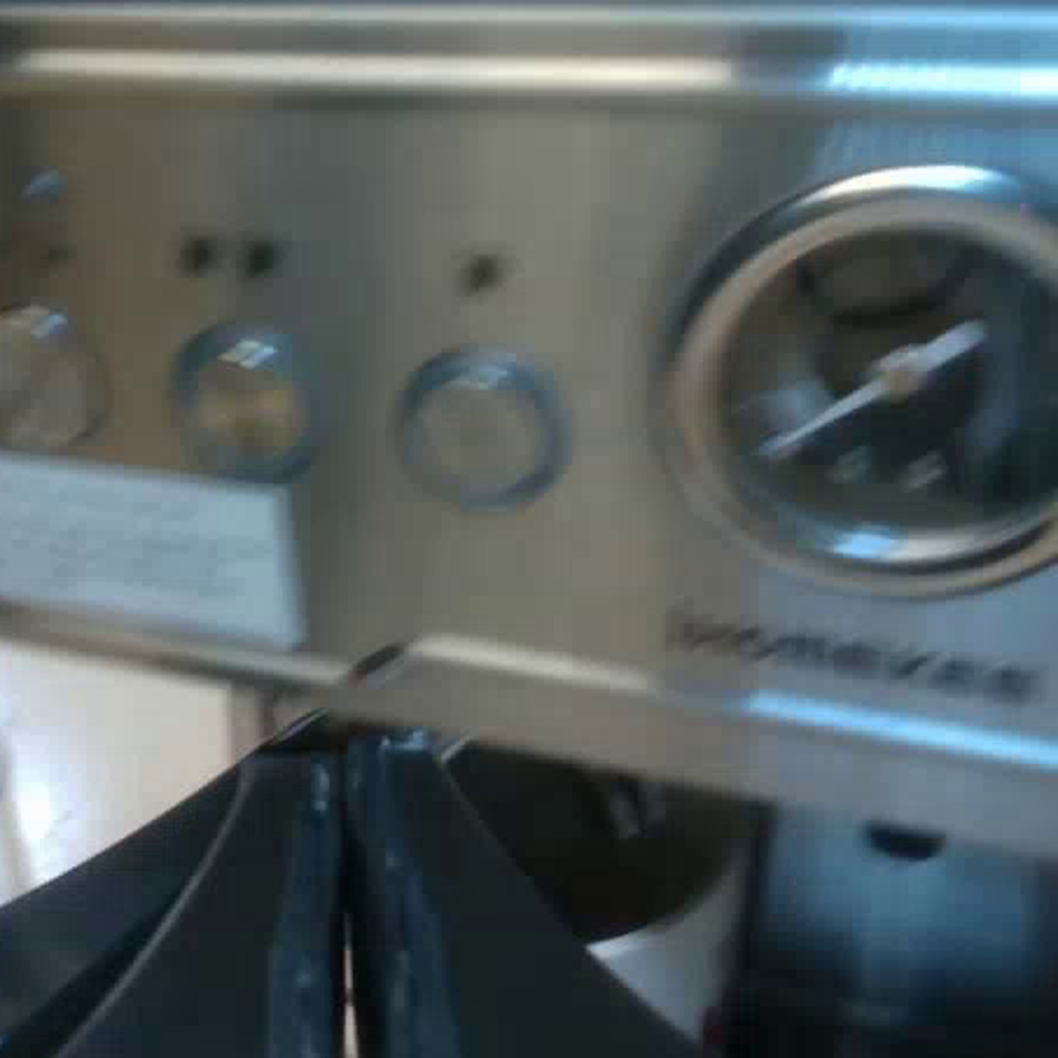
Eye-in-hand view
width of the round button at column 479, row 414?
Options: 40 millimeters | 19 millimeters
19 millimeters
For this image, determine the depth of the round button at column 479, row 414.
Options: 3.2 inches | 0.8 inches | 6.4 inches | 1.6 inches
6.4 inches
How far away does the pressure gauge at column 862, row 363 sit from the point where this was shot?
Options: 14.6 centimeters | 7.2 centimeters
14.6 centimeters
